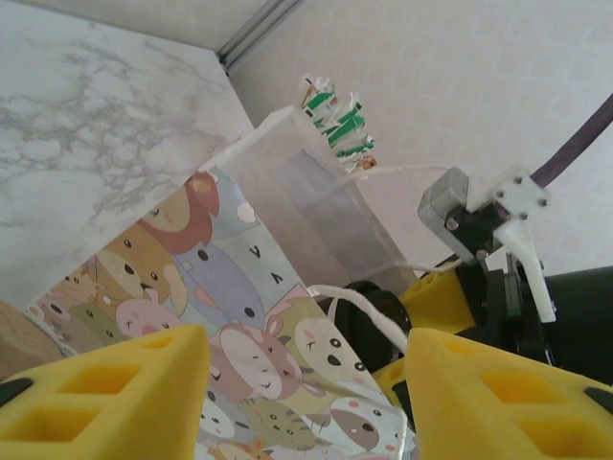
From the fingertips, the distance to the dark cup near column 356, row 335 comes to 14 cm.
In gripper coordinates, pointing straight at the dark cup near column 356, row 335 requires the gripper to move down.
